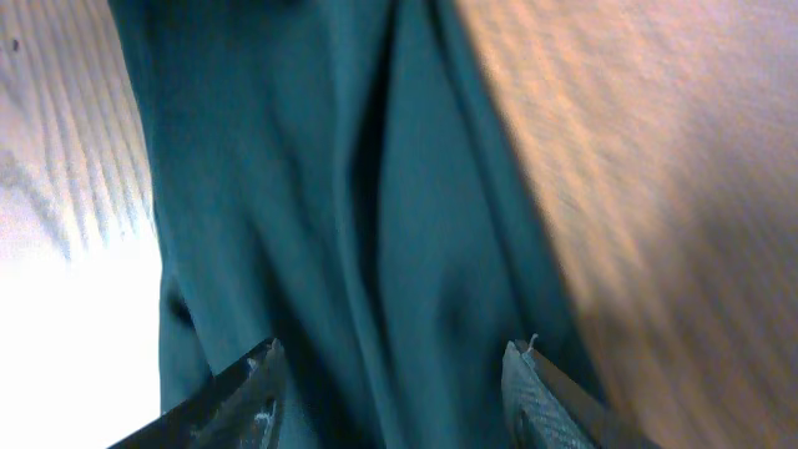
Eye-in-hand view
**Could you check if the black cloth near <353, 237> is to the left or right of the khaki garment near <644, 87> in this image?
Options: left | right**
left

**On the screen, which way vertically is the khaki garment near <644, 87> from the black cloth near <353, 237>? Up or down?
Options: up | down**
up

